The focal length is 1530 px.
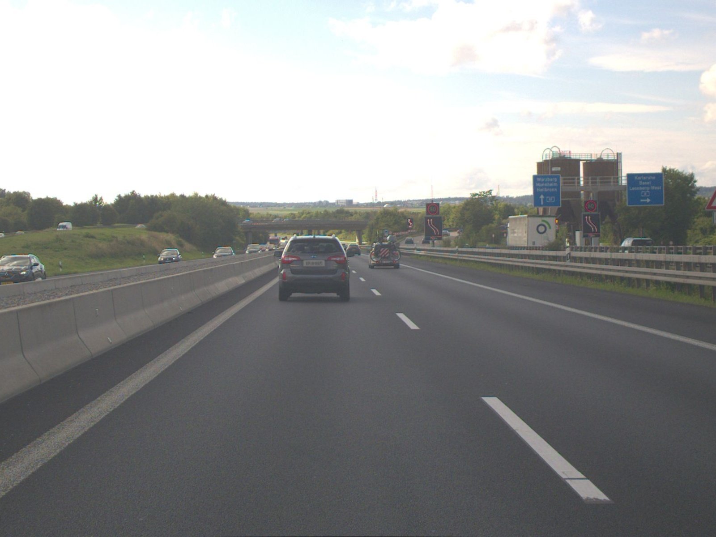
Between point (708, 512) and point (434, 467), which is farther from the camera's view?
point (434, 467)

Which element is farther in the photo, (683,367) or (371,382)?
(683,367)

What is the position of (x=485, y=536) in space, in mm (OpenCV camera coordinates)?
(663, 1381, 7975)

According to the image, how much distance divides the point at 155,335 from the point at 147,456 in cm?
1343

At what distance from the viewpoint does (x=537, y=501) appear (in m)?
9.11

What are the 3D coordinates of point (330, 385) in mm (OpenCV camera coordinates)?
(-294, 1213, 16071)

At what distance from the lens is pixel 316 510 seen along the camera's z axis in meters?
8.81

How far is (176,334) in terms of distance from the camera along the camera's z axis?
24.5 meters

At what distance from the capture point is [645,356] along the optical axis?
2012 centimetres

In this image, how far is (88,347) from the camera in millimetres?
18786

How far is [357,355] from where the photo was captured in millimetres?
20444

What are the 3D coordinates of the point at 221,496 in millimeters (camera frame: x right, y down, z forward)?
(-817, 1352, 9157)

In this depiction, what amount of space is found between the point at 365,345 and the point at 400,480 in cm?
1262

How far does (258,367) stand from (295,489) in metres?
8.99

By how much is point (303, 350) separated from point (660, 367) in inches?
208

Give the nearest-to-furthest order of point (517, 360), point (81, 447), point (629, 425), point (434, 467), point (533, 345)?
point (434, 467)
point (81, 447)
point (629, 425)
point (517, 360)
point (533, 345)

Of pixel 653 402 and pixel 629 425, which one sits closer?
pixel 629 425

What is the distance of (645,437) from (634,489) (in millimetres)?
2635

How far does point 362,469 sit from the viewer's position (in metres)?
10.5

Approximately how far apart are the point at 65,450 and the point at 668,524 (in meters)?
4.69

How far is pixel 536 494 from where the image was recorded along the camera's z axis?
9257 millimetres

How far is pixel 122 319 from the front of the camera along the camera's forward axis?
22137 mm

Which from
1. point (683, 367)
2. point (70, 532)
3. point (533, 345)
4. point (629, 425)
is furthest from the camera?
point (533, 345)
